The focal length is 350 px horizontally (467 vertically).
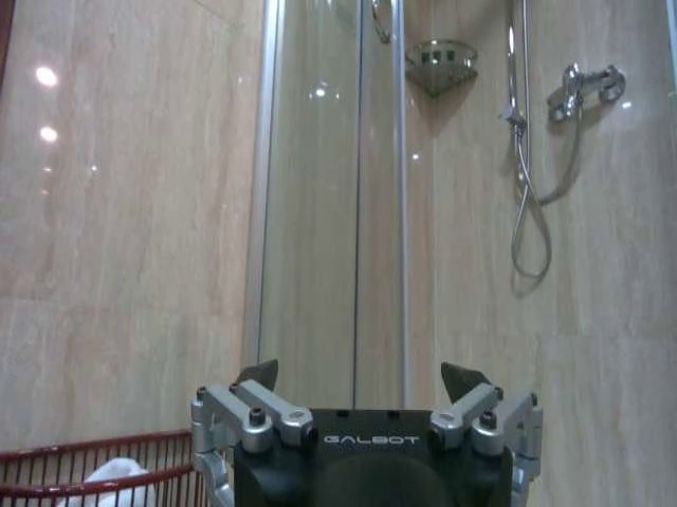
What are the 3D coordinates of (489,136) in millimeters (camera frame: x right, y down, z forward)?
(561, -359, 1332)

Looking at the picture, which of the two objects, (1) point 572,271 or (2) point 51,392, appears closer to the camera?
(2) point 51,392

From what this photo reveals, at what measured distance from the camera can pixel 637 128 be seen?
1.02 m

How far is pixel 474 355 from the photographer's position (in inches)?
49.25

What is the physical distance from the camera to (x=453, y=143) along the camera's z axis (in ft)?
4.71

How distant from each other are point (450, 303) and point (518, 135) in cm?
52.1

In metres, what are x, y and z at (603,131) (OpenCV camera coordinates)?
(0.810, -0.303, 1.077)

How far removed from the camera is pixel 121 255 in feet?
2.28

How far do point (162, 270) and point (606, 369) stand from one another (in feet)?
3.90

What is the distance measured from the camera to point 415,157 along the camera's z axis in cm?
140.7

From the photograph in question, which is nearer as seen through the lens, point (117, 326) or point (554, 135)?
point (117, 326)

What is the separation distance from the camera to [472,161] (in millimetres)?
1368

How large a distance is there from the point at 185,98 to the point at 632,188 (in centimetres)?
123.3

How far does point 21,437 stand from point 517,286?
129.4 cm

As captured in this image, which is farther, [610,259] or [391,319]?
[610,259]

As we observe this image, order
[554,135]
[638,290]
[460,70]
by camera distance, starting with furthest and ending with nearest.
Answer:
[460,70] → [554,135] → [638,290]

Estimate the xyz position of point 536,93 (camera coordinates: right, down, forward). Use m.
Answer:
(0.690, -0.449, 1.232)

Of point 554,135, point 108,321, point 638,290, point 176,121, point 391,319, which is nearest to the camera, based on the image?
point 391,319

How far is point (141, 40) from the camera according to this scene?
75.6 centimetres

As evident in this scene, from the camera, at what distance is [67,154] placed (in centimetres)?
65.6

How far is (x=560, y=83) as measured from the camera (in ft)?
3.90

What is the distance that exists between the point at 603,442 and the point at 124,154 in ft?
4.36

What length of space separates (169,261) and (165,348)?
0.455 ft
